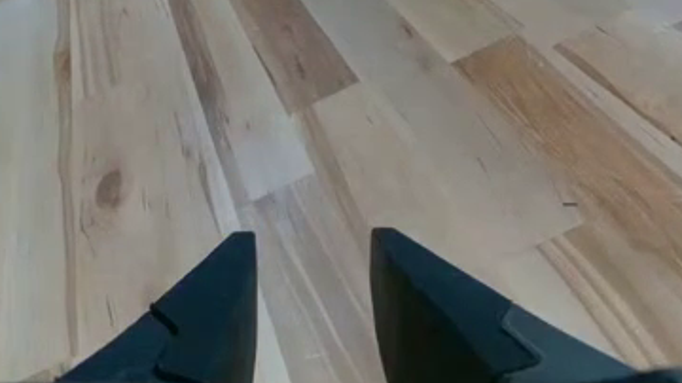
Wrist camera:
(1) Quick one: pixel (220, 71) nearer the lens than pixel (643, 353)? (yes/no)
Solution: No
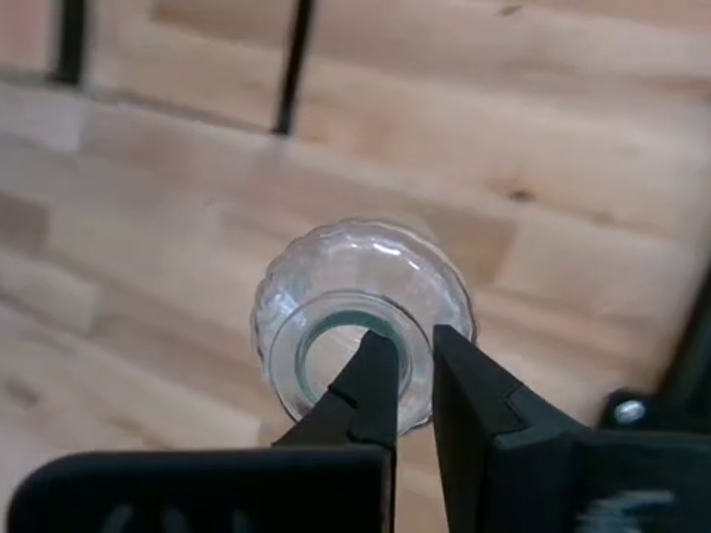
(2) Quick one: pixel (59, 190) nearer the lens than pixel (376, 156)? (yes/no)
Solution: No
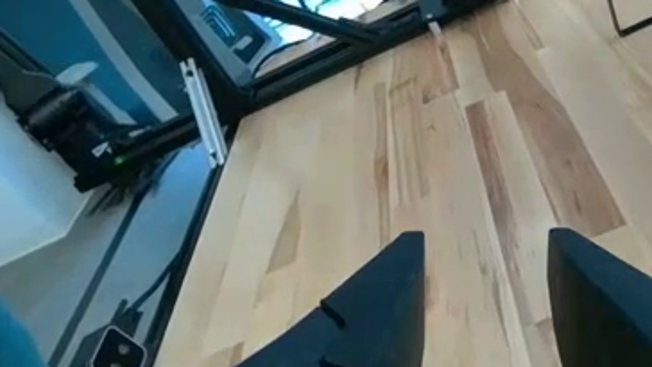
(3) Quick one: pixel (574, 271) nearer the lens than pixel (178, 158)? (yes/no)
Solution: Yes
